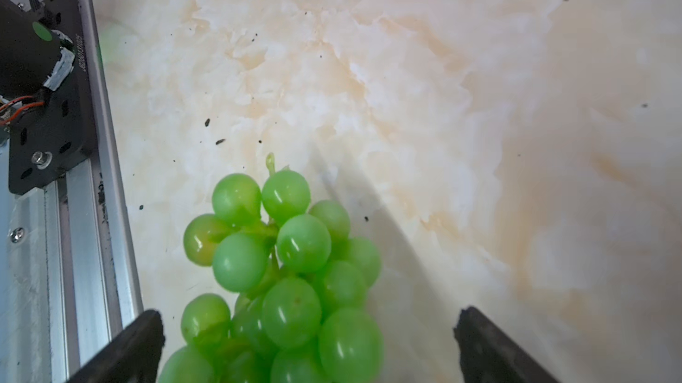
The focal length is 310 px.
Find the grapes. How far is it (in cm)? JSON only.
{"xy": [288, 304], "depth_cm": 8.9}
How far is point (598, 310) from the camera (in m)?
0.12
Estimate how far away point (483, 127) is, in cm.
15.4
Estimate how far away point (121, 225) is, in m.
0.20
